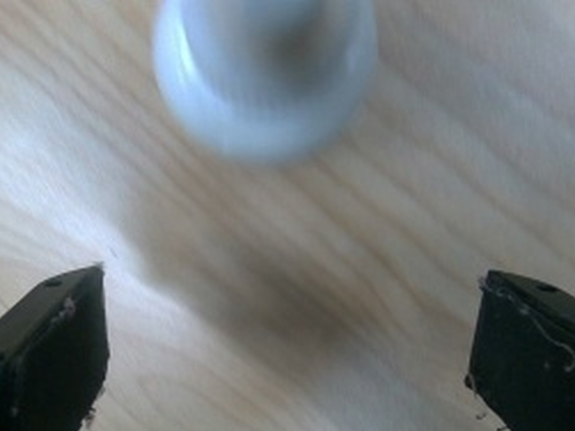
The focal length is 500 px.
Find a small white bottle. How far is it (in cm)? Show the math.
Location: (234, 99)
Opposite edges: (159, 81), (367, 81)
Size in pixels = 367 - 159 = 208 px
Real size ≈ 4.7 cm
Distance = focal length * real size / size in pixels = 500 * 4.7 / 208 = 11.3 cm
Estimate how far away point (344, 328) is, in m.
0.131
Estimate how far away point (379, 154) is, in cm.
11.8
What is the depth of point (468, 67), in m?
0.112
